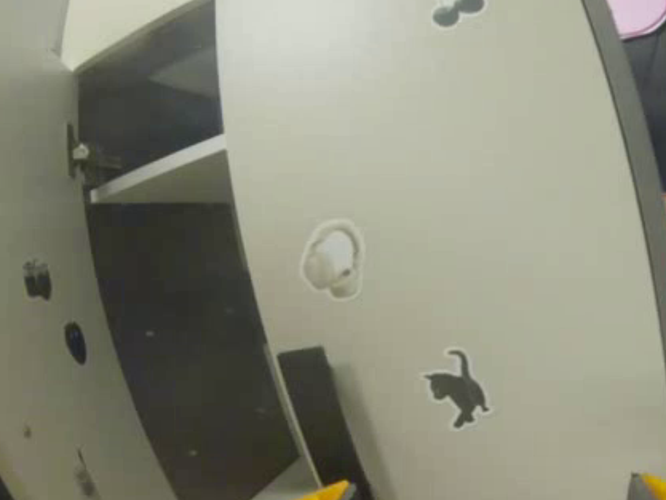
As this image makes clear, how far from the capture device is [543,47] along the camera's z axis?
278mm

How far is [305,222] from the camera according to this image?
1.144 ft

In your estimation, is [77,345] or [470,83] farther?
[77,345]

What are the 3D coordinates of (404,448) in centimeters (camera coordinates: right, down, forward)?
(4.3, 15.4, 32.8)

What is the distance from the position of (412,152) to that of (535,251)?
4.09 inches

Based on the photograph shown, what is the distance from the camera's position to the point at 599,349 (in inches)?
10.68

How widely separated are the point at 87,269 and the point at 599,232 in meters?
0.49

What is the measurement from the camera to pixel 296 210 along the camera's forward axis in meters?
0.35

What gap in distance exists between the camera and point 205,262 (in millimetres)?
681

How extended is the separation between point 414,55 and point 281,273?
0.618 feet

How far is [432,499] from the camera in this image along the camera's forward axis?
323mm

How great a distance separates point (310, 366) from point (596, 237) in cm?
20.6

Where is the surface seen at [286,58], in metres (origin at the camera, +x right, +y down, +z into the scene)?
(-0.042, -0.157, 0.353)

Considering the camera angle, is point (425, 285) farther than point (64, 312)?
No

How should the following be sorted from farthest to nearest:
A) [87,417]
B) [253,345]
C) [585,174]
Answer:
[253,345] > [87,417] > [585,174]

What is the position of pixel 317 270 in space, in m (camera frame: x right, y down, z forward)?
(-0.011, 0.016, 0.347)

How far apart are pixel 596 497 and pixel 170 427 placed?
461mm

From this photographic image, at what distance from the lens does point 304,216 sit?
0.35 m

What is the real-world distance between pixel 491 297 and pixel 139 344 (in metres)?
0.42

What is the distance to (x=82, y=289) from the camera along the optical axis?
1.637 ft

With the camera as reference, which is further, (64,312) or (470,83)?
(64,312)

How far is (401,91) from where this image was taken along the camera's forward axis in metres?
0.32

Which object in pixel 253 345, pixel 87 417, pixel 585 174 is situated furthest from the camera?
pixel 253 345
